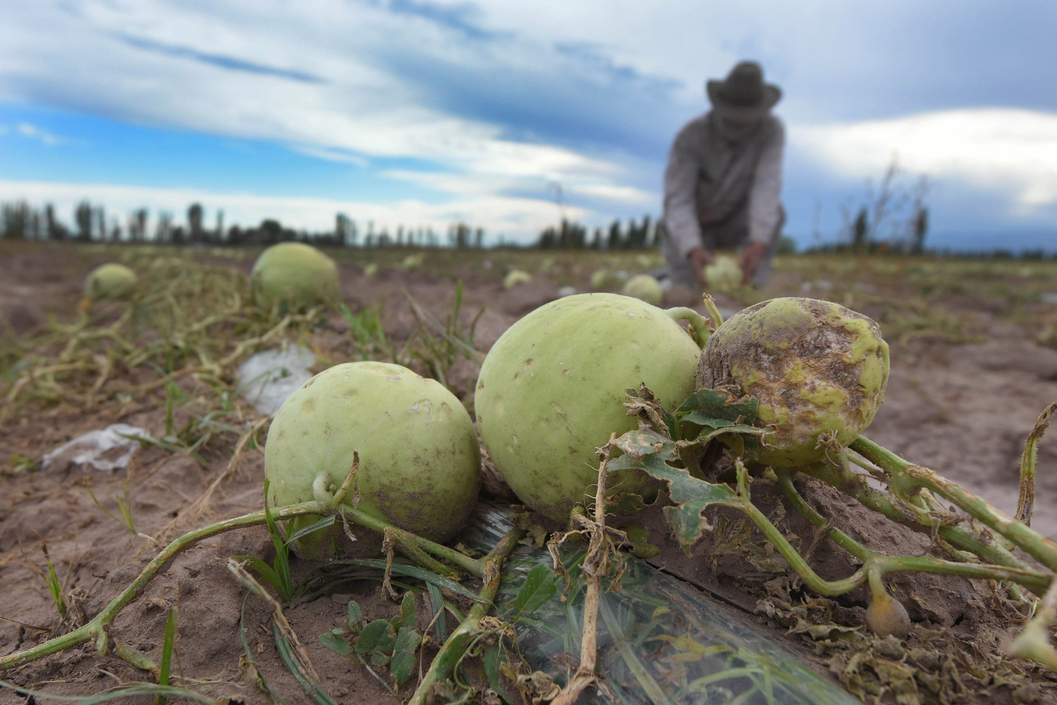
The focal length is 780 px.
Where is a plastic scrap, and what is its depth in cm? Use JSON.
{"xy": [98, 449], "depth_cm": 138.3}
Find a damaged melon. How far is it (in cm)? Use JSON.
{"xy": [801, 373], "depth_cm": 70.6}
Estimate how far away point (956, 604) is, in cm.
76.3
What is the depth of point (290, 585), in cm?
81.9
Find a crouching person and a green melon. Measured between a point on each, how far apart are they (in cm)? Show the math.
Crouching person: pixel (725, 182), depth ≈ 327.4 cm
Green melon: pixel (575, 391), depth ≈ 76.6 cm
Gap in the image plane ≈ 108.4 cm
Depth gap = 327.4 − 76.6 = 250.8 cm
Straight-line distance = √(gap in the image plane² + depth gap²) = √(108.4² + 250.8²) = 273.2 cm
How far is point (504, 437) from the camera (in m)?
0.802
